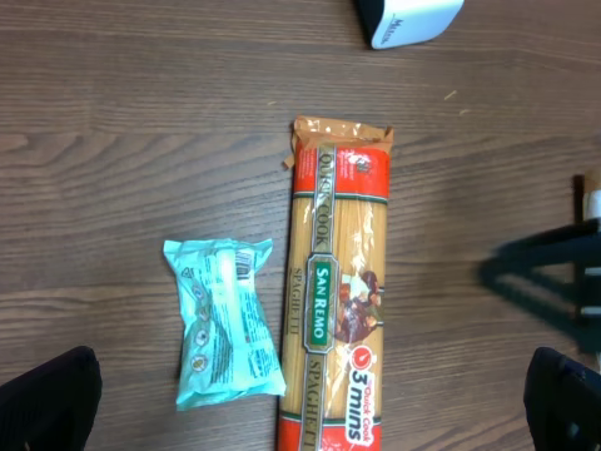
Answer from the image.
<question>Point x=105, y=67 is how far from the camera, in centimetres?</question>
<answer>34 cm</answer>
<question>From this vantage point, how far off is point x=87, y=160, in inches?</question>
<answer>13 in</answer>
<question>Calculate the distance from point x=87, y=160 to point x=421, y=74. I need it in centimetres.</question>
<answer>33 cm</answer>
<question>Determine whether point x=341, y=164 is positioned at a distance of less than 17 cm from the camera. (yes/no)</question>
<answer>no</answer>
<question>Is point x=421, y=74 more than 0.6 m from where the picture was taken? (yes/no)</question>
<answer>no</answer>
